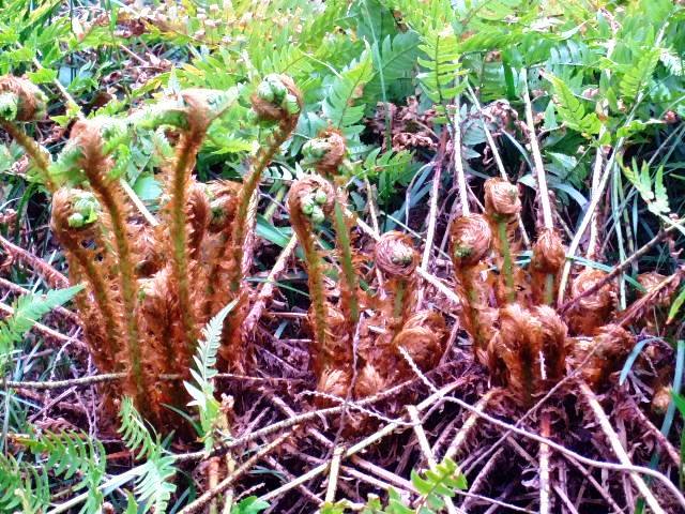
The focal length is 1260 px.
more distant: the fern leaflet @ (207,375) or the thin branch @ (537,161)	The thin branch
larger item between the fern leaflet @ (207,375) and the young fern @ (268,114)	The young fern
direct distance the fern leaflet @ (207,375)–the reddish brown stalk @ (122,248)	13.3 cm
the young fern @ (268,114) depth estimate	107.7 cm
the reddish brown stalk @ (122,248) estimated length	25.1 cm
